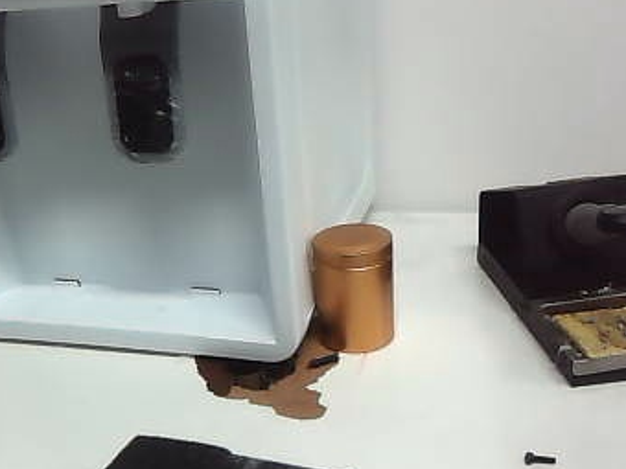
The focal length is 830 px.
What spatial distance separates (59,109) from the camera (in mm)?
489

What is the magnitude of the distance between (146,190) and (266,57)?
0.14 metres

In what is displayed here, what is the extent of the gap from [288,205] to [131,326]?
0.441 feet

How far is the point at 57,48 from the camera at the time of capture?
470 millimetres

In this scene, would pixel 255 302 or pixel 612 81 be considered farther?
pixel 612 81

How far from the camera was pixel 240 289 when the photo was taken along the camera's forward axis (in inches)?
20.52

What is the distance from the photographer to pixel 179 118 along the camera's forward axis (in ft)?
1.42

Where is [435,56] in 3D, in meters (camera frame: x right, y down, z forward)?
(0.086, -0.127, 0.624)

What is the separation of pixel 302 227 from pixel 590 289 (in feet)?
0.57

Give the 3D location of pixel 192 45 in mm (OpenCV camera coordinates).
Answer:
(-64, -99, 445)

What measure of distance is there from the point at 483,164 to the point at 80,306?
318 mm

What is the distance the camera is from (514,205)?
1.641 feet

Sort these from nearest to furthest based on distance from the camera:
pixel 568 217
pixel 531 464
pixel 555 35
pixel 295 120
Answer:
pixel 531 464
pixel 295 120
pixel 568 217
pixel 555 35

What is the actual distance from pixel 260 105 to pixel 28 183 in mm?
192

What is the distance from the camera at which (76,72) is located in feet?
1.56

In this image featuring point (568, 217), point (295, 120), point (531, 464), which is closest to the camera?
point (531, 464)

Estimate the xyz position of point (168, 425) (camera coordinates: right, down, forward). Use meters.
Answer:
(-0.076, 0.101, 0.431)

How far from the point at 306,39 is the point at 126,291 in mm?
202

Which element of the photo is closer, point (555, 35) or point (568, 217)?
point (568, 217)

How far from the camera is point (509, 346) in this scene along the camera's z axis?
1.587 ft

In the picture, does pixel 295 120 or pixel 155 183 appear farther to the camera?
pixel 155 183

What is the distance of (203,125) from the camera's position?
469 millimetres

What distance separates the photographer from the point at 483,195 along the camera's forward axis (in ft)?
1.82
